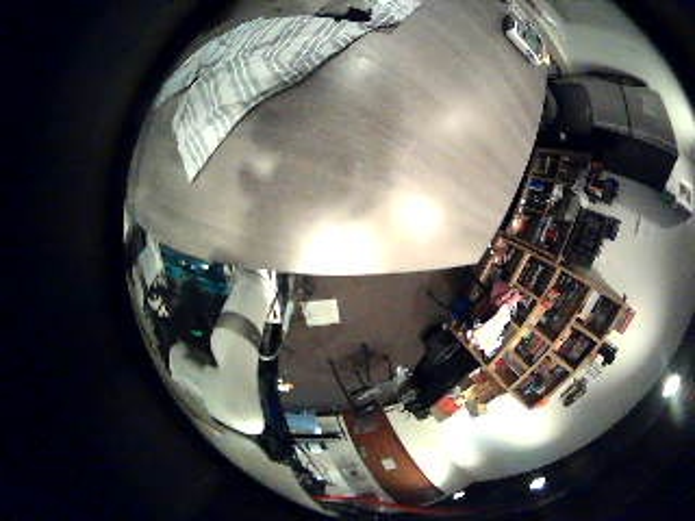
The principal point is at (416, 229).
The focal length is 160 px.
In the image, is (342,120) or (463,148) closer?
(342,120)

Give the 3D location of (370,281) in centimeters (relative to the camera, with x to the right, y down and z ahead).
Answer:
(-37.9, 41.9, 125.8)

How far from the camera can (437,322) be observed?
1.950m

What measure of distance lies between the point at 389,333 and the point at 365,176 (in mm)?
1839

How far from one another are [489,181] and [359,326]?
1.622 metres

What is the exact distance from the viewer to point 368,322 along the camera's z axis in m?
1.397

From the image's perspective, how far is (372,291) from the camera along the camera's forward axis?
130.1 centimetres

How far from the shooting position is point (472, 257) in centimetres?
44.1

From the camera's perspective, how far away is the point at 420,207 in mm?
306

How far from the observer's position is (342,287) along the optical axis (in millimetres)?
1151

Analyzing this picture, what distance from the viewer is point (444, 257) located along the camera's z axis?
0.386m

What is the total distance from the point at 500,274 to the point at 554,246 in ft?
2.493

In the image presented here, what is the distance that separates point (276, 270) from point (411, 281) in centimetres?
133.5

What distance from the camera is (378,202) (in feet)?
0.870

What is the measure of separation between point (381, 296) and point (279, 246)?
129.1cm

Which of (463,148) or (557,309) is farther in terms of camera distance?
(557,309)

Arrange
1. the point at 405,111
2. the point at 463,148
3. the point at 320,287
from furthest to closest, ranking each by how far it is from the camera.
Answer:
the point at 320,287 → the point at 463,148 → the point at 405,111

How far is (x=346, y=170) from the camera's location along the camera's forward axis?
22.3 centimetres

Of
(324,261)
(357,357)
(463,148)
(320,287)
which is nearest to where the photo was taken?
(324,261)

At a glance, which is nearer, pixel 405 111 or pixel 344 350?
pixel 405 111

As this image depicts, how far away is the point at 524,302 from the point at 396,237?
72.23 inches

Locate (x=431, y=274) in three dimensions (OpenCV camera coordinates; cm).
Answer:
(13.8, 44.5, 156.9)

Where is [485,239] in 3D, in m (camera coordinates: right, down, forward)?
(0.195, 0.030, 0.444)
